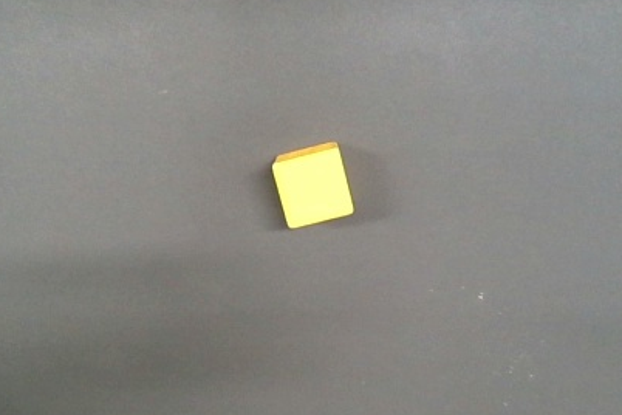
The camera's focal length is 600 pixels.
Q: Say the depth of the block. Roughly is fine.
A: Approx. 17 in
Q: The block less wide than 3 in?
A: Yes
